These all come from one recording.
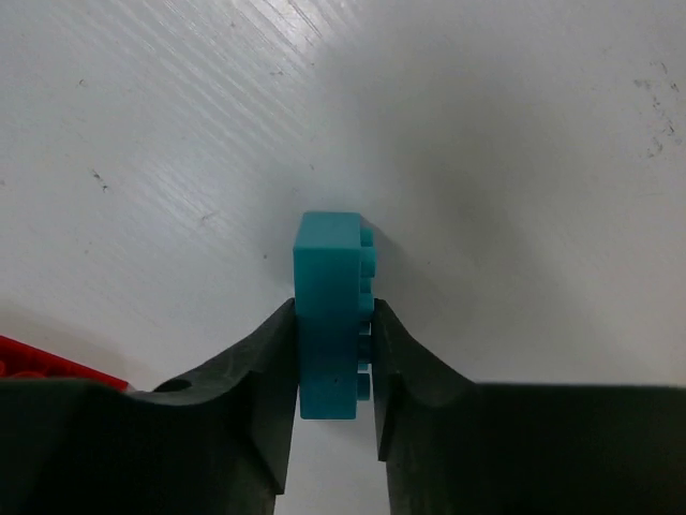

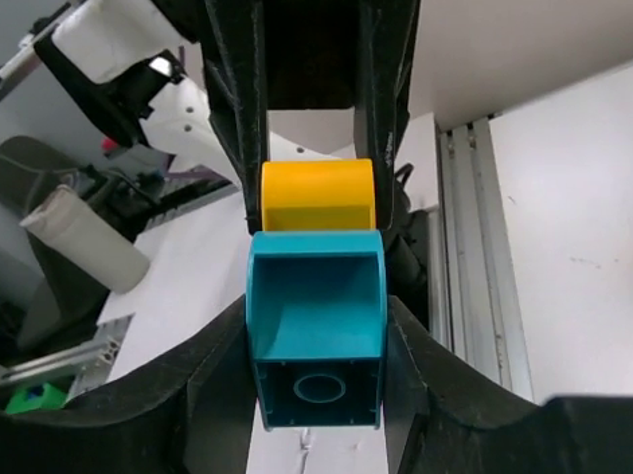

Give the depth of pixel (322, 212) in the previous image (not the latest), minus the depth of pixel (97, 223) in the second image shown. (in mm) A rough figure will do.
-694mm
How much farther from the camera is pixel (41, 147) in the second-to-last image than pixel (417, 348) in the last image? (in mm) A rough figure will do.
36mm
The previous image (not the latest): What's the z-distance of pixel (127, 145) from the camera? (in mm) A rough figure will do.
135mm
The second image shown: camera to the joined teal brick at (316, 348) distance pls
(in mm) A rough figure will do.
121mm
